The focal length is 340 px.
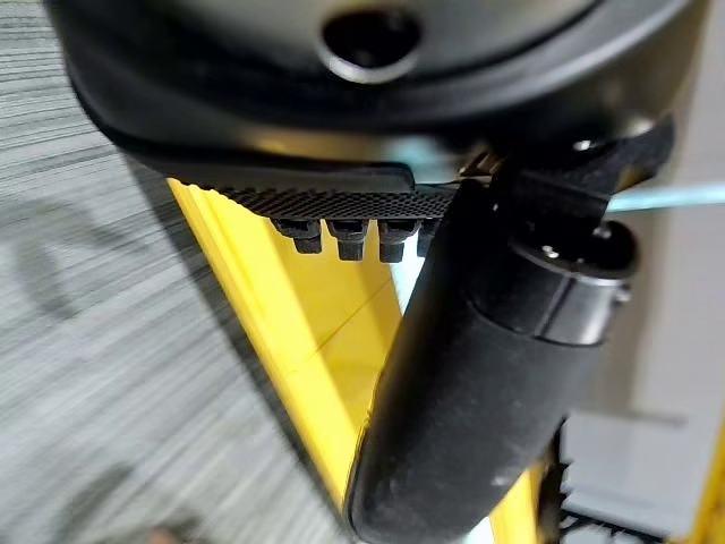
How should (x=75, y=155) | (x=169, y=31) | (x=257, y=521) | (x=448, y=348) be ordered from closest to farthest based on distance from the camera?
(x=169, y=31)
(x=448, y=348)
(x=75, y=155)
(x=257, y=521)

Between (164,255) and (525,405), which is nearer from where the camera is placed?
(525,405)

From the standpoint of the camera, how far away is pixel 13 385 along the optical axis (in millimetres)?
500

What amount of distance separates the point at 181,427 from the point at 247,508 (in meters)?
0.324

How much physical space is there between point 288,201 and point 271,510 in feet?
3.633

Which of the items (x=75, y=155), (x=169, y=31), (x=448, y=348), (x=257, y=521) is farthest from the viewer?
(x=257, y=521)

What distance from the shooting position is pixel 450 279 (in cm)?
6.2

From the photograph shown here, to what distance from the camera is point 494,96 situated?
0.044 metres

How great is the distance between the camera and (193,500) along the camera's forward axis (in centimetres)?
74.9

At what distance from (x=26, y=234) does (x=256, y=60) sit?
0.689 meters

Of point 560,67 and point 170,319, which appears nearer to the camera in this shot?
point 560,67

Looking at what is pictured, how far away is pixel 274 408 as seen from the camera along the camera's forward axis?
923mm

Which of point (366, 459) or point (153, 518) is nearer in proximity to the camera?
point (366, 459)

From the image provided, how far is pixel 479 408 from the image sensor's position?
66mm

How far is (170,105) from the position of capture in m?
0.046

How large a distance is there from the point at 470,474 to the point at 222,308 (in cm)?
79.2

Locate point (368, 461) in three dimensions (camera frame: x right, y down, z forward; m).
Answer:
(-0.002, 0.044, 0.085)

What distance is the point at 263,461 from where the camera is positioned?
35.66 inches

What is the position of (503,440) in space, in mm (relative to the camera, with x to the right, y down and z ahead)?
(25, 31, 69)

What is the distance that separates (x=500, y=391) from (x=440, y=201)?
0.048 meters

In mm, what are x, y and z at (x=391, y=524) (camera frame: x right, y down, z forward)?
(4, 60, 86)

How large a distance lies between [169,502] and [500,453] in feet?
2.899

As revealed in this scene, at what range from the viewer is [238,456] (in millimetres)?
840
